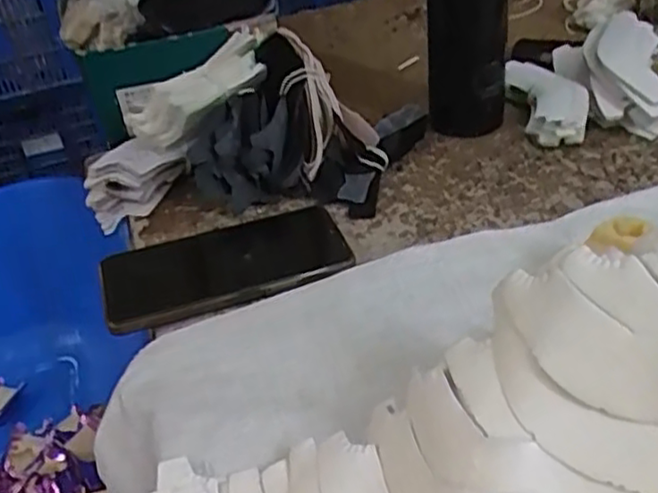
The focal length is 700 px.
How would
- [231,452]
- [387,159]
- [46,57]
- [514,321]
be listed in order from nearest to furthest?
[514,321] → [231,452] → [387,159] → [46,57]

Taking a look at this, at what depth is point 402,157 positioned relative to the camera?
0.586 metres

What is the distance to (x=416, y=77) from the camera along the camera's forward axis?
795 millimetres

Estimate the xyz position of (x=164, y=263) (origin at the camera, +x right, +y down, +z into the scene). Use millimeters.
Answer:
(-117, 12, 499)

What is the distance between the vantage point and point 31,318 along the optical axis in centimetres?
78.3

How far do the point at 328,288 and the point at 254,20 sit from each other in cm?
31.0

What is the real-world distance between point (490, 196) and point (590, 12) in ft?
1.152

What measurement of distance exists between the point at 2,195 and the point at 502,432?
659 mm

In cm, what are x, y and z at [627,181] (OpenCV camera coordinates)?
(22.5, -4.9, 53.2)

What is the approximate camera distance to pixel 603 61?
605mm

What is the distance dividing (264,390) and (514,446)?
15.7 cm

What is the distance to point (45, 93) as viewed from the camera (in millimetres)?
1890

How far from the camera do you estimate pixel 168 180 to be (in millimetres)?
573

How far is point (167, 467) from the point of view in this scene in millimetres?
341

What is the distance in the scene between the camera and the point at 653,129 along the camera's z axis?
0.575 meters

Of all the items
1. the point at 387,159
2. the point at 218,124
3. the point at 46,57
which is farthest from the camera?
the point at 46,57

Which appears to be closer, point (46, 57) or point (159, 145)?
point (159, 145)

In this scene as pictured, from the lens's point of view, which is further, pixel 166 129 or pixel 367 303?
pixel 166 129

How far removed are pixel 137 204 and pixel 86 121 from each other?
1.389 meters

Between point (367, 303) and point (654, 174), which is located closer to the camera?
point (367, 303)

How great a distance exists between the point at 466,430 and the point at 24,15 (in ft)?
4.948

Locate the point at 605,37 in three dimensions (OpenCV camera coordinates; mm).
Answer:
(247, -186, 628)

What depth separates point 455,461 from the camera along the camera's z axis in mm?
273
